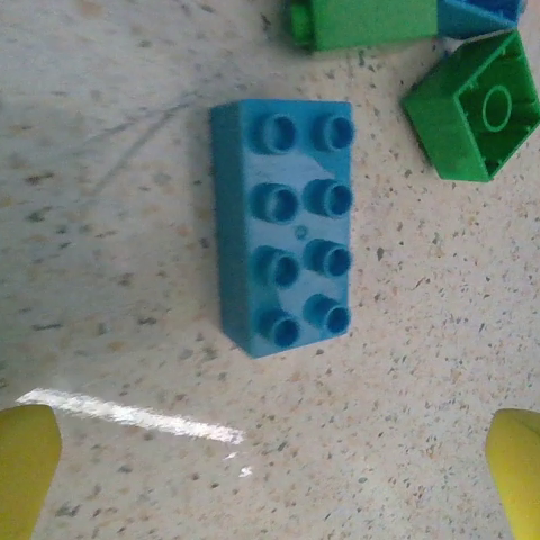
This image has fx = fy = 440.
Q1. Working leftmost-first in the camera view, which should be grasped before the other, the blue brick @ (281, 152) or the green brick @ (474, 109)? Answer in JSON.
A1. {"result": "the blue brick"}

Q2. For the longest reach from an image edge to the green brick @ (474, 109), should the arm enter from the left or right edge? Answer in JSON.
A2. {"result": "left"}

